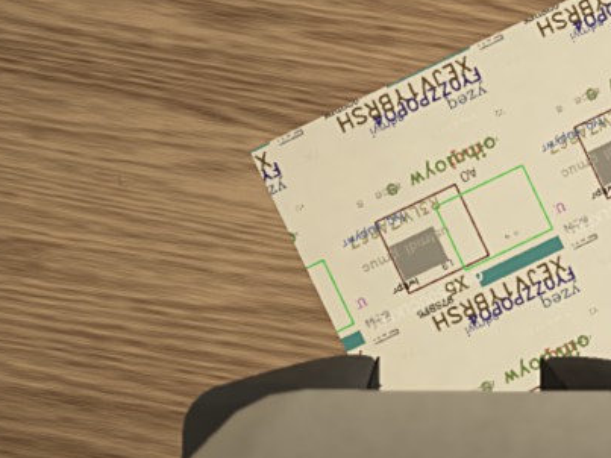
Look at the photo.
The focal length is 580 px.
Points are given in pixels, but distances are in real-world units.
Q1. What is the Euclidean distance between the point at (549, 257) and the point at (106, 2)? A rough figure will do.
A1. roughly 18 cm

Q2. Give me the range from the camera to the point at (191, 302). A rough figure will do.
A2. roughly 22 cm

Q3. How far is the point at (37, 210) from me, looking through this camera? A rough figure will do.
A3. roughly 23 cm

Q4. What distance is the point at (106, 2) from the camera at? A rough figure will do.
A4. roughly 22 cm

Q5. Checking: how far is the point at (549, 257) from my camera right now? A rough figure will do.
A5. roughly 20 cm

Q6. Now find how far the point at (191, 302) is from the point at (373, 97). A rough figure will do.
A6. roughly 10 cm

Q7. Less than 30 cm between the lens and the point at (115, 49)?
A7. yes

